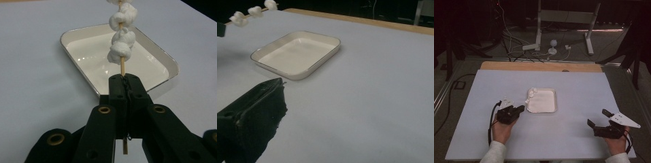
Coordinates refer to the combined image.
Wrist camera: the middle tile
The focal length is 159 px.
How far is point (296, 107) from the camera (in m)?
0.231
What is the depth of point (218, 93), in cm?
26.4
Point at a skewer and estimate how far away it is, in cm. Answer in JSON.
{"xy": [253, 11], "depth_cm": 29.2}
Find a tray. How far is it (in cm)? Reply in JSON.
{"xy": [300, 75], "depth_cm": 26.9}
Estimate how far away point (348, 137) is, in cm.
18.8
